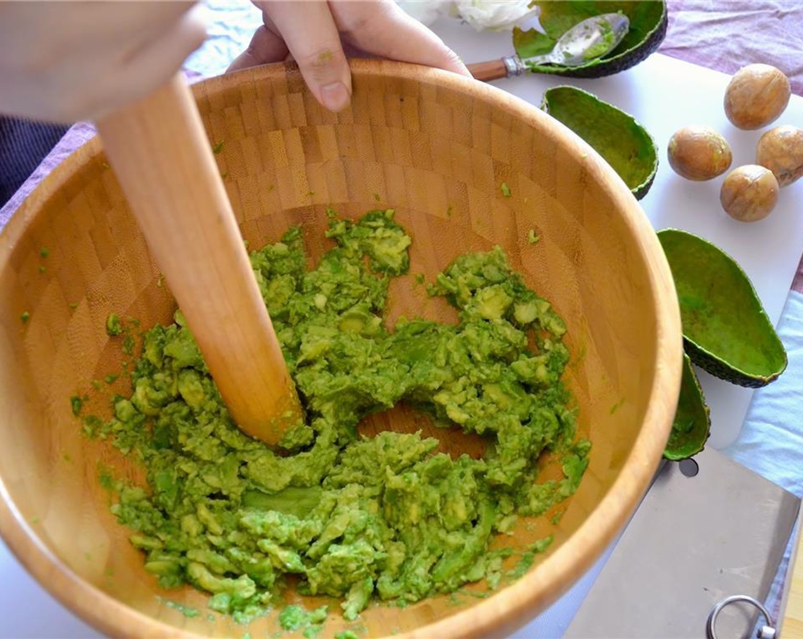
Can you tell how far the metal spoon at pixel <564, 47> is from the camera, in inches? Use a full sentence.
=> From the lens, the metal spoon at pixel <564, 47> is about 29.6 in away.
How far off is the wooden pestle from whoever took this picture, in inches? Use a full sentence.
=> The camera's distance to the wooden pestle comes out to 19.2 in.
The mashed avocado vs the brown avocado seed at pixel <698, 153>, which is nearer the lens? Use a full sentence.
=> Of the mashed avocado and the brown avocado seed at pixel <698, 153>, the shallower in depth is the mashed avocado.
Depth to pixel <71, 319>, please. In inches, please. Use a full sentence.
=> The depth of pixel <71, 319> is 21.9 in.
